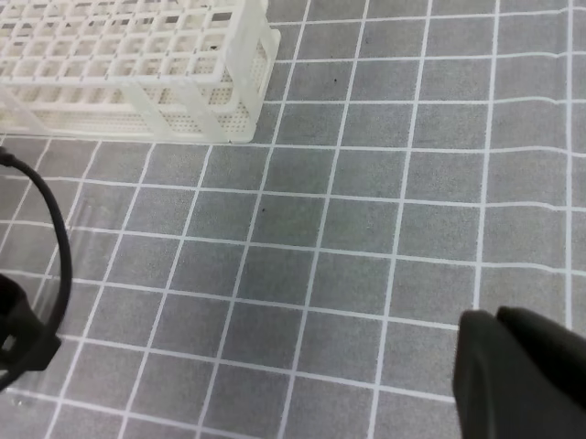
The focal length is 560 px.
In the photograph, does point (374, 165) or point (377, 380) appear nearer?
point (377, 380)

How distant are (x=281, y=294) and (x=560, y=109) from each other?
0.672ft

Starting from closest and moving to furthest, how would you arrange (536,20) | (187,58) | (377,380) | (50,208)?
1. (377,380)
2. (187,58)
3. (536,20)
4. (50,208)

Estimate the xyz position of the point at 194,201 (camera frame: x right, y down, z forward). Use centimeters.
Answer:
(-6.1, -2.3, 38.2)

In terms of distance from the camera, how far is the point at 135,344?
1.131 feet

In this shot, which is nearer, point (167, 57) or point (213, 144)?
point (167, 57)

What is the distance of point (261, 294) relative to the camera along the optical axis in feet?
1.110

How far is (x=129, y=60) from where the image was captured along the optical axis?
371 mm

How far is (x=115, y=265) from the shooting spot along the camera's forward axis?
374mm

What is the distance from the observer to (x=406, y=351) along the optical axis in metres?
0.302

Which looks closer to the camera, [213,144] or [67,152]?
[213,144]

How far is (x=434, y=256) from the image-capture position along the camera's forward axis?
322 millimetres

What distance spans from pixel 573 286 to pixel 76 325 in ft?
0.969

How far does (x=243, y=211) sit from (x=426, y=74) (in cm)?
15.5

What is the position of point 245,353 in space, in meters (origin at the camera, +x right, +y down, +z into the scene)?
(-0.022, 0.069, 0.324)

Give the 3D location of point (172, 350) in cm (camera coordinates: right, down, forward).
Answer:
(-6.7, 7.0, 33.6)

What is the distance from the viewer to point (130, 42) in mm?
379

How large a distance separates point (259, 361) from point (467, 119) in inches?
7.86

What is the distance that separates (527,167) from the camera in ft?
1.088

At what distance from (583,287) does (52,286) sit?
1.066ft

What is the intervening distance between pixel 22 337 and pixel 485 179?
0.982ft

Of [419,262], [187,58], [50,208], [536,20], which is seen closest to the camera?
[419,262]

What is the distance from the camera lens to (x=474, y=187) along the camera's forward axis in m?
0.335
